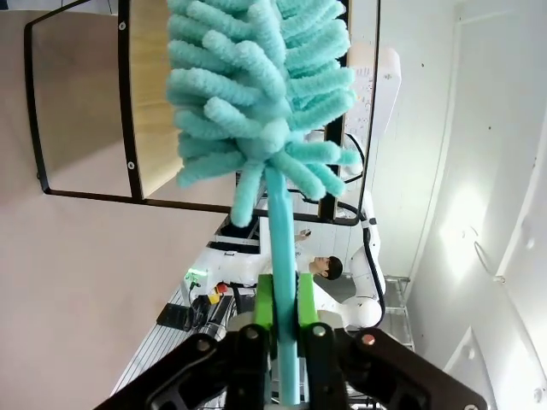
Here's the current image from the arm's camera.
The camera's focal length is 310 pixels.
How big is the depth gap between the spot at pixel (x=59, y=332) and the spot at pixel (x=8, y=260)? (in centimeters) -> about 7.5 cm
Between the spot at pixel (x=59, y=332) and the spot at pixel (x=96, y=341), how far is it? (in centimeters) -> about 8.6 cm
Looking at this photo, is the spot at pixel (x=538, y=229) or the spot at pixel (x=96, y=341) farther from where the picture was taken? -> the spot at pixel (x=538, y=229)
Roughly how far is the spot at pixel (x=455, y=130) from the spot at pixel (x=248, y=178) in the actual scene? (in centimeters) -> about 345.7 cm
